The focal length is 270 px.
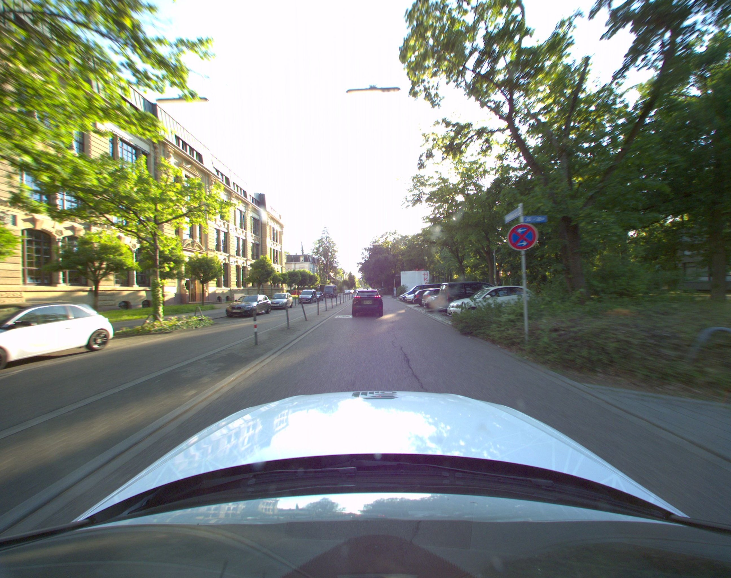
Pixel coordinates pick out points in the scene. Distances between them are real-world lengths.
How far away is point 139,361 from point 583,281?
12539 millimetres

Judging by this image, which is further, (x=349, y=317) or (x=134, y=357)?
(x=349, y=317)

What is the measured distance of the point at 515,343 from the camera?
6663 mm

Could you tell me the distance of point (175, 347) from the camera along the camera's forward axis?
8.11 metres

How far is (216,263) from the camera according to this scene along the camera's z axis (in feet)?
83.2

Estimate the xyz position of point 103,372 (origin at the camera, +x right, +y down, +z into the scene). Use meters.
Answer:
(-5.52, 1.73, 5.65)

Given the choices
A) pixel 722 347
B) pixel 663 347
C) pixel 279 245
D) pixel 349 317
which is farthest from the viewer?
pixel 279 245

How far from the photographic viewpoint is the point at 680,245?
1366 cm

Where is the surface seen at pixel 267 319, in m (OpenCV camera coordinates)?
(-5.91, 1.84, 15.71)

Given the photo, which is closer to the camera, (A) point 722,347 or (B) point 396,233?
(A) point 722,347

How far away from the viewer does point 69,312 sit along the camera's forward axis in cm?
735

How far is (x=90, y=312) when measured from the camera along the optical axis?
790 cm

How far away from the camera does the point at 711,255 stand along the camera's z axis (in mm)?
12570

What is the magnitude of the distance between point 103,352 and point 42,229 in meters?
17.3

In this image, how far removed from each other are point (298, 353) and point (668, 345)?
6944 millimetres

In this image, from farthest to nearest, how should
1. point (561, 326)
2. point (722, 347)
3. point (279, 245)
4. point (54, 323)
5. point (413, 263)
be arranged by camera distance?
point (279, 245) → point (413, 263) → point (54, 323) → point (561, 326) → point (722, 347)

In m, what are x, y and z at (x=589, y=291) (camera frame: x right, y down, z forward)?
(6.90, 0.13, 8.63)

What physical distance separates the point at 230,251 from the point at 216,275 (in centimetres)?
1733

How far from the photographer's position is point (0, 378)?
5601 millimetres

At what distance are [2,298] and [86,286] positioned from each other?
489 cm

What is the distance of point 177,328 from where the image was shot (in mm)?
11803

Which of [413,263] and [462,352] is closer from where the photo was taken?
[462,352]

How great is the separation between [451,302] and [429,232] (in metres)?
13.3
